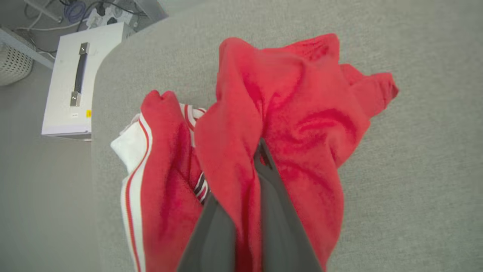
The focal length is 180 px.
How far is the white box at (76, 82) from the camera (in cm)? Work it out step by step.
Actual span ≈ 34.6 cm
Edge pixels: (56, 135), (98, 27)
Apparent span = √((98 − 56)² + (135 − 27)²) = 116 px
Distance = focal length × actual span ÷ apparent span = 180 × 34.6 ÷ 116 = 53.7 cm
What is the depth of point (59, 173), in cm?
71.0
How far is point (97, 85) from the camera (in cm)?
27.7
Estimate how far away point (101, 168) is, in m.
0.242
